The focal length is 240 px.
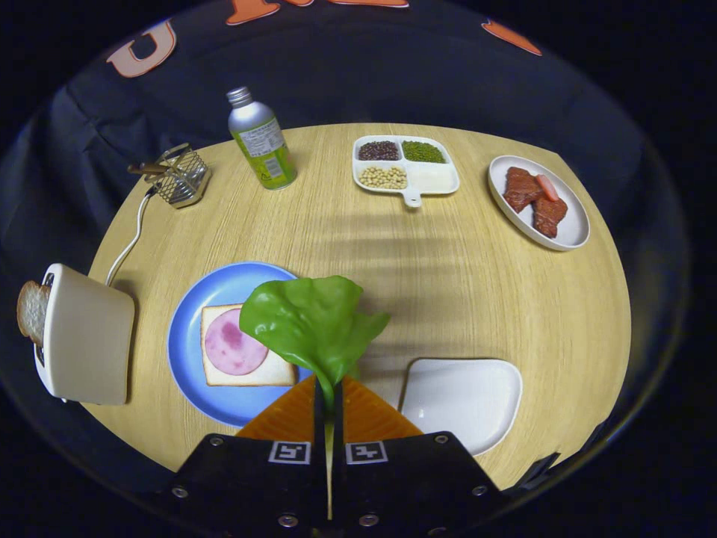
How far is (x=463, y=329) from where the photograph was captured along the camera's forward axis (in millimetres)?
246

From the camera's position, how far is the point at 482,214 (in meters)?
0.315

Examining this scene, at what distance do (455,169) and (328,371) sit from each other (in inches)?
14.34

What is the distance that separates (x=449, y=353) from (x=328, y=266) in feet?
0.590

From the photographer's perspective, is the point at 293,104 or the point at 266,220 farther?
the point at 293,104

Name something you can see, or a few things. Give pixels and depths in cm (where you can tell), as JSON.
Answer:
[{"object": "bread", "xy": [275, 370], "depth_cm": 21.8}, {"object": "toaster", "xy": [88, 344]}, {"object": "blue plate", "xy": [189, 351], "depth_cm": 23.7}, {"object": "leafy greens", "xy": [312, 325], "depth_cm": 14.0}]

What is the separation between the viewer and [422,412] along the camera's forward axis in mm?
206

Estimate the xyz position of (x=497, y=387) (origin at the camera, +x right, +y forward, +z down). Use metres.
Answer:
(0.157, 0.206, 0.143)

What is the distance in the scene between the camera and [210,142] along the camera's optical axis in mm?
600

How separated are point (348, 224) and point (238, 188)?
0.227 metres

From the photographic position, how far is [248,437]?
65 mm

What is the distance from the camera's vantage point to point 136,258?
1.074ft

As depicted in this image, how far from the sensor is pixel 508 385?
203mm

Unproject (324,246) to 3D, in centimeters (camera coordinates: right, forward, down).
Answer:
(-4.2, 30.5, -3.3)

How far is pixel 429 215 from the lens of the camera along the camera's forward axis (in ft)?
1.039

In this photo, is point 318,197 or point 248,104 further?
point 318,197

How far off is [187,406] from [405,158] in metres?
0.533

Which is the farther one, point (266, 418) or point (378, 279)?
point (378, 279)
